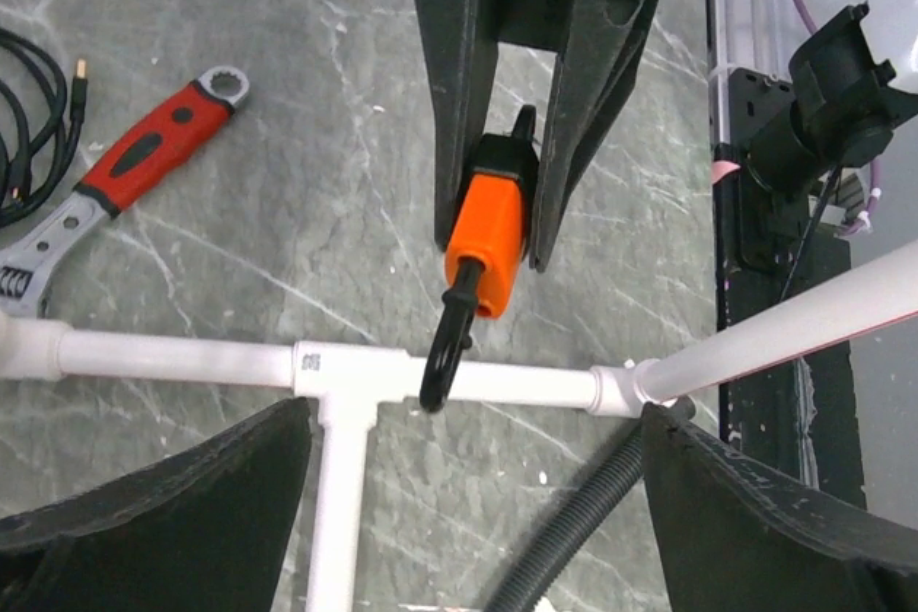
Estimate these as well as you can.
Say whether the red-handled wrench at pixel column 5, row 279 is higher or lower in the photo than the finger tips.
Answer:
higher
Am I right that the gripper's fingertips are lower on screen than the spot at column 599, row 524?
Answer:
no
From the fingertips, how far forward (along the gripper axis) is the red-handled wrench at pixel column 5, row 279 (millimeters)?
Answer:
167 mm
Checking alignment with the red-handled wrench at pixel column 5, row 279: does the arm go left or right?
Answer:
left
